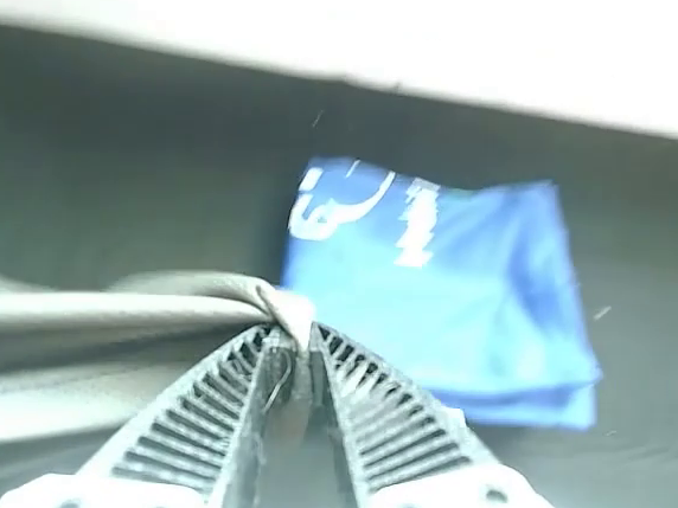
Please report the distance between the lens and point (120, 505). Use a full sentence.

From the viewpoint of this photo, point (120, 505) is 7 cm away.

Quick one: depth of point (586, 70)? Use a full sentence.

In camera coordinates, point (586, 70) has a depth of 43 cm.

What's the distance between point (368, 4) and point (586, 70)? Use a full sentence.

The direct distance between point (368, 4) and point (586, 70) works out to 19 cm.

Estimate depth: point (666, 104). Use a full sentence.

The distance from the camera to point (666, 104) is 46 cm.

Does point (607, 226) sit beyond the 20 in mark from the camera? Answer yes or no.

no

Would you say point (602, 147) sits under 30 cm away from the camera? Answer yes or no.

no

